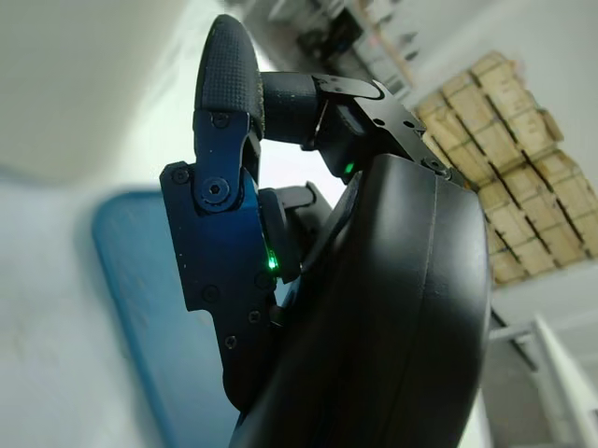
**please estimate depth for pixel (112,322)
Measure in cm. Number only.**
17.3

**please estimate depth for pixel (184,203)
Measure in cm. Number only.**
7.0

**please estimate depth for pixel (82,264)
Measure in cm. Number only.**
17.8

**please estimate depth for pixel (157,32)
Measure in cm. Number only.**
13.3

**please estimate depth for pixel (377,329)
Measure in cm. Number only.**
5.1

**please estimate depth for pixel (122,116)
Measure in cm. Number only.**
17.1

